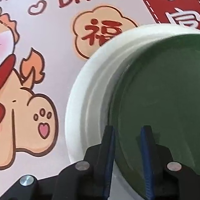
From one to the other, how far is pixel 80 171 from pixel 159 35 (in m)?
0.169

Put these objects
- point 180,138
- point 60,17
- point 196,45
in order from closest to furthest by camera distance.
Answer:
point 180,138, point 196,45, point 60,17

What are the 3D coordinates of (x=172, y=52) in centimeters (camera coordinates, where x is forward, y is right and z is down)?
(16.1, 6.9, -4.5)

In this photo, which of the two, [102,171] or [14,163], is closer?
[102,171]

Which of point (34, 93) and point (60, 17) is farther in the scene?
point (60, 17)

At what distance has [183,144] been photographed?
5.38 inches

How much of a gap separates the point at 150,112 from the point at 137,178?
0.055 meters

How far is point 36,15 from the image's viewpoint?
22.8 cm

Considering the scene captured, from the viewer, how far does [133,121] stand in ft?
0.462

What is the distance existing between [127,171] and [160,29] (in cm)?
15.4

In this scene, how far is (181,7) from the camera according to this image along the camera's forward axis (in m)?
0.220

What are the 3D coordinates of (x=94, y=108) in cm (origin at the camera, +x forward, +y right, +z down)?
(17.4, -0.5, 0.9)

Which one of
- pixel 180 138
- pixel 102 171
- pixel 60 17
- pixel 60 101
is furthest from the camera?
pixel 60 17

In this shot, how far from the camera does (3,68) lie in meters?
0.207

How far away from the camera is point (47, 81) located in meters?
0.199

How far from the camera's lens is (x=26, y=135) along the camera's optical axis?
7.21 inches

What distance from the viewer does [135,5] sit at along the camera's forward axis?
0.734ft

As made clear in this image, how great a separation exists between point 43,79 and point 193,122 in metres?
0.161

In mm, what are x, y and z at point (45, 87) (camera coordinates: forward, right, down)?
(197, -61, -13)

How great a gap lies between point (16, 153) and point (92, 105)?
0.327 ft

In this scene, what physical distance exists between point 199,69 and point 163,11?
115 mm

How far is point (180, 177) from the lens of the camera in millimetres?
68
